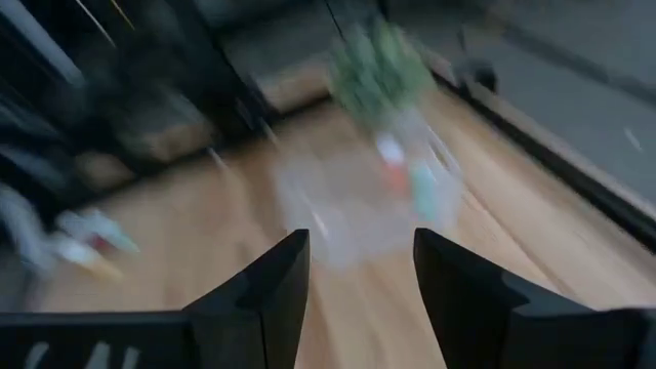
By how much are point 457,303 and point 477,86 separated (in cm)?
53.8

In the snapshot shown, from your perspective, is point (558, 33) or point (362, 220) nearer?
point (362, 220)

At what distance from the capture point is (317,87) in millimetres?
678

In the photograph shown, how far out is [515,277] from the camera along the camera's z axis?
71mm

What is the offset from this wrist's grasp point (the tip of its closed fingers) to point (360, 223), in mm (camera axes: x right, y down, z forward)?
(22, 34, 321)

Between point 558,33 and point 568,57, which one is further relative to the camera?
point 558,33

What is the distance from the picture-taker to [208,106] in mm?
574

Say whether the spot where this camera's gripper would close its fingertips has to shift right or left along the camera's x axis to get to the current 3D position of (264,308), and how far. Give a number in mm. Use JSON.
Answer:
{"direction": "left", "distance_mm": 23}

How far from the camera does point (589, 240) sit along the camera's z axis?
340mm

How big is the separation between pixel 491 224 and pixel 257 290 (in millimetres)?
372

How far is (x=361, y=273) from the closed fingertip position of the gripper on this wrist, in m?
0.287

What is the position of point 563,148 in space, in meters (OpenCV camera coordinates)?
(0.283, -0.044, 0.410)

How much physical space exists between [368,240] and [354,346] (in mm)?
125

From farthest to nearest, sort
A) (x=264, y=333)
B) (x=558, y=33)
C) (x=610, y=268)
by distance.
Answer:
(x=558, y=33) > (x=610, y=268) > (x=264, y=333)

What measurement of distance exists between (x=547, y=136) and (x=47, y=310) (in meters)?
0.729

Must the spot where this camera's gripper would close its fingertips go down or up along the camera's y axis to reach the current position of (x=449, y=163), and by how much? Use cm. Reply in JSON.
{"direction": "up", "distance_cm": 4.6}

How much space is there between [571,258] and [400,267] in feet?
0.563

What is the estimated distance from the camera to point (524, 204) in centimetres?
38.8

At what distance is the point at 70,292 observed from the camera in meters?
0.482

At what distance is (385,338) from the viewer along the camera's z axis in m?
0.327

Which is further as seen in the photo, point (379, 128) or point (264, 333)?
point (379, 128)

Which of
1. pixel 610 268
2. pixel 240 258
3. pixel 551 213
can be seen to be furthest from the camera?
pixel 240 258

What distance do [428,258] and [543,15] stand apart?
112.89 inches

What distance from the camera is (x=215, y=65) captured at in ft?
1.749

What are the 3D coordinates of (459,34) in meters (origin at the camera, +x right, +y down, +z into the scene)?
(0.903, -1.085, 2.398)

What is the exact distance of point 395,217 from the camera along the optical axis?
0.424 metres

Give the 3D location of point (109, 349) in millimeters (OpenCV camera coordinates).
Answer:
(-24, 18, 36)
